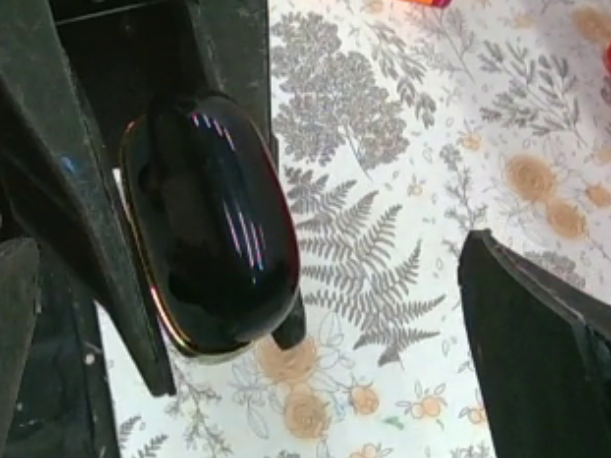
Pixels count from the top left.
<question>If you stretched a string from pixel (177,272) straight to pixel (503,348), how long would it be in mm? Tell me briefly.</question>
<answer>roughly 61 mm</answer>
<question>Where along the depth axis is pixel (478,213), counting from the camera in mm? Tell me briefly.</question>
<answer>Approximately 580 mm.</answer>
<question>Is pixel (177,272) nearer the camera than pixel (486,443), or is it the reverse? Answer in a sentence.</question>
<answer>Pretty sure it's pixel (177,272).</answer>
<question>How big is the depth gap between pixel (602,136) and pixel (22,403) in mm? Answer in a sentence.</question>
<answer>Pixel (602,136) is 162 mm farther back.</answer>
